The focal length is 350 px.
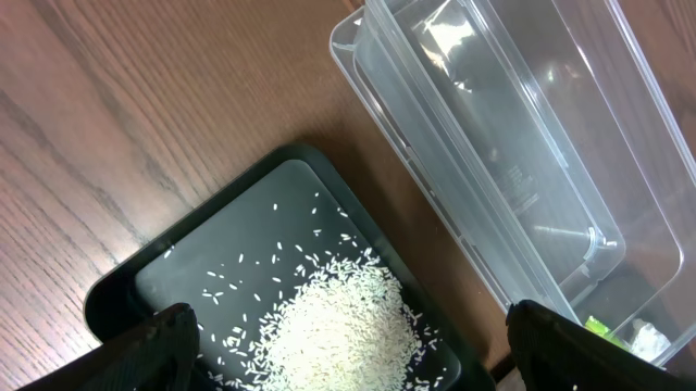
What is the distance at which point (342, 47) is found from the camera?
0.286 meters

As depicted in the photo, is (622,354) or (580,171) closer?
(622,354)

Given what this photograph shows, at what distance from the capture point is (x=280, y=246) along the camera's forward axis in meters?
0.285

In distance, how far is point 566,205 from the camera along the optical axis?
0.336 m

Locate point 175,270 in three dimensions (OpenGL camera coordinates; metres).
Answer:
(-0.135, -0.057, -0.271)

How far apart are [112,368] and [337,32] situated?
27.8 cm

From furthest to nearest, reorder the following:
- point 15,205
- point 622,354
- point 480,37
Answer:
point 480,37 > point 15,205 > point 622,354

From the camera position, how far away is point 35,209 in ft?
0.820

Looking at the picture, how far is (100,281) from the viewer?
245mm

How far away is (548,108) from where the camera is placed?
329 mm

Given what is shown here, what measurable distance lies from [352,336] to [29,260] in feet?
0.816

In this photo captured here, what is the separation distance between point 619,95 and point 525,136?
119mm

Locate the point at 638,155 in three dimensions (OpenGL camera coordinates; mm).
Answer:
(294, 42, -357)

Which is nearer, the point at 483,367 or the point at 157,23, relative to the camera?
the point at 157,23

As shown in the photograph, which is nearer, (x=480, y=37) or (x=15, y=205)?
(x=15, y=205)

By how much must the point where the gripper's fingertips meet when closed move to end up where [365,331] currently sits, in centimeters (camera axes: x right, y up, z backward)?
(1.4, -8.3, -20.7)

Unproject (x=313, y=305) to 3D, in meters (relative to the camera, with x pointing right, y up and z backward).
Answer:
(-0.031, -0.091, -0.293)

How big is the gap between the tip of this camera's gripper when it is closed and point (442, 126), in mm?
148

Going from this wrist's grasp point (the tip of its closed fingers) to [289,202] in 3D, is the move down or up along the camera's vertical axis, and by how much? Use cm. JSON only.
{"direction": "up", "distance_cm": 2.9}

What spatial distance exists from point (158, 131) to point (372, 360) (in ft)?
0.835

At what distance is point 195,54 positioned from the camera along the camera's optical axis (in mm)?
266

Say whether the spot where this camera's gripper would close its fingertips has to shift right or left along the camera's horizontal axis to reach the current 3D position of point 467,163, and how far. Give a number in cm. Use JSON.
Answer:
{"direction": "right", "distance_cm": 6.9}

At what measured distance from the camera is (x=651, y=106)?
1.173 feet

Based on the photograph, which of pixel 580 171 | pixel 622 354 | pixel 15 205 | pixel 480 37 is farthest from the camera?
pixel 580 171

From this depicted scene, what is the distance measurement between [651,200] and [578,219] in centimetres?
9.6

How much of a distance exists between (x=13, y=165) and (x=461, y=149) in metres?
0.304

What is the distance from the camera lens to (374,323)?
304 mm
